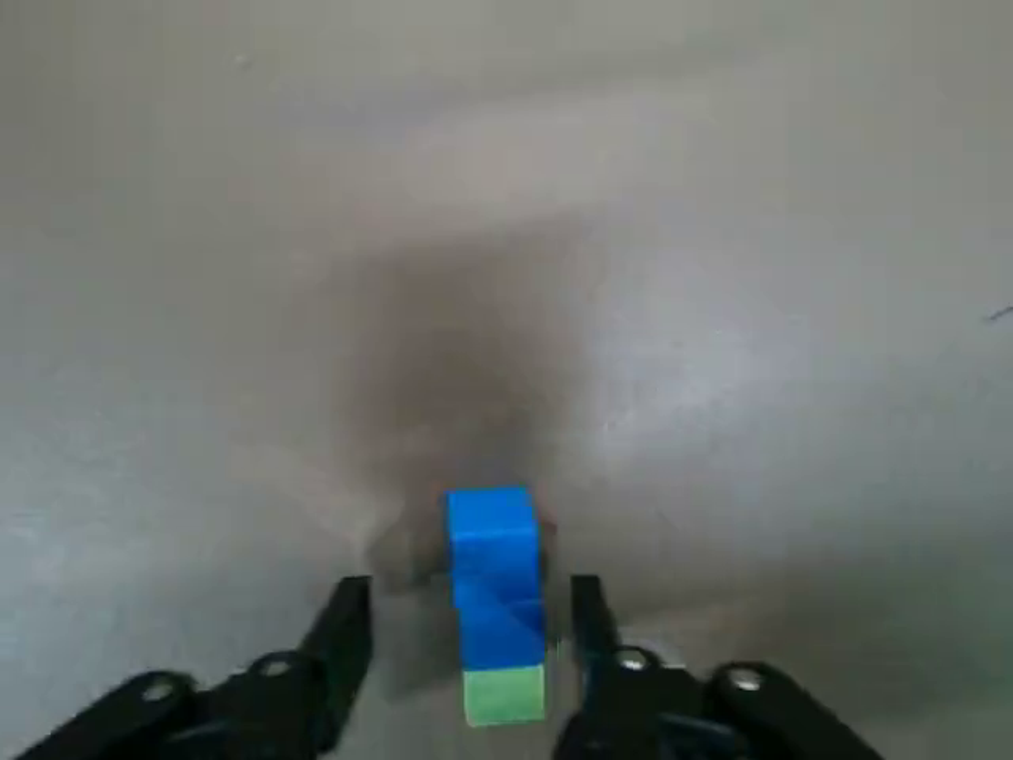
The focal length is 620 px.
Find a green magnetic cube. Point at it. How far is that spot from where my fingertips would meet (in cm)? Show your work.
Where the fingertips would meet: pixel (475, 597), depth ~ 15.6 cm
Green magnetic cube: pixel (508, 695), depth ~ 14.1 cm
Forward = object depth - fingertip depth = 14.1 - 15.6 = -1.5 cm
Right of the fingertips ~ 0.9 cm
Down from the fingertips ~ 1.8 cm
Distance = sqrt(forward**2 + right**2 + down**2) = sqrt((-1.5)**2 + 0.9**2 + 1.8**2) = 2.5 cm
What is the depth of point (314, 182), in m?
0.12
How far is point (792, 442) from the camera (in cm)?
15.8
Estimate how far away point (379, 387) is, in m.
0.14
